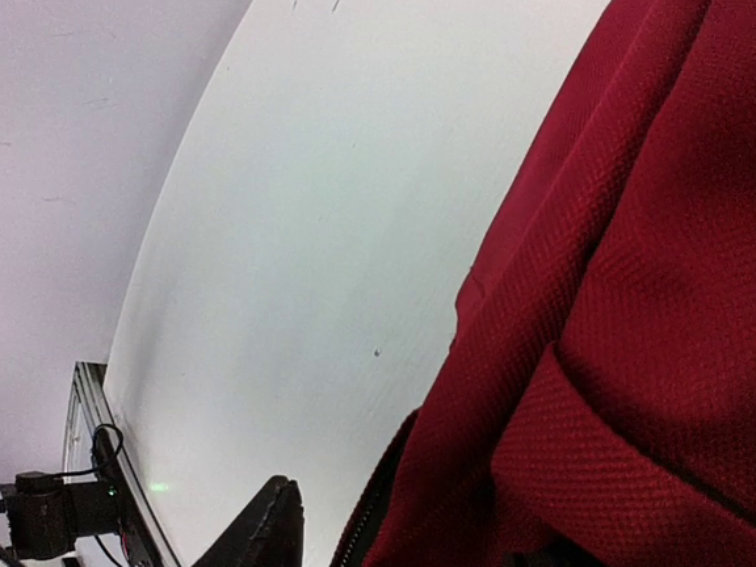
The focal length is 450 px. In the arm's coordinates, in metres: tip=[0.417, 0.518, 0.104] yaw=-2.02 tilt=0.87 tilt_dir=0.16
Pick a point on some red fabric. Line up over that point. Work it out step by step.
Red fabric: pixel (626, 319)
Going straight down, the gripper lands at: (548, 430)
Gap right in the image ≈ 0.047 m
Gap up in the image ≈ 0.037 m
Image right, in the arm's axes = (cos(yaw), sin(yaw)) = (cos(-2.02), sin(-2.02)) = (-0.434, -0.901)
Image up, in the arm's axes = (-sin(yaw), cos(yaw)) = (0.901, -0.434)
Move = gap right × image right + gap up × image up = 0.047 × (-0.434, -0.901) + 0.037 × (0.901, -0.434) = (0.013, -0.058) m
Goal = tip + move = (0.417, 0.518) + (0.013, -0.058) = (0.430, 0.460) m
Length of the move = √(0.013² + (-0.058)²) = 0.059 m
Lined up already (within 0.02 m)? 0.059 ≥ 0.02, so no
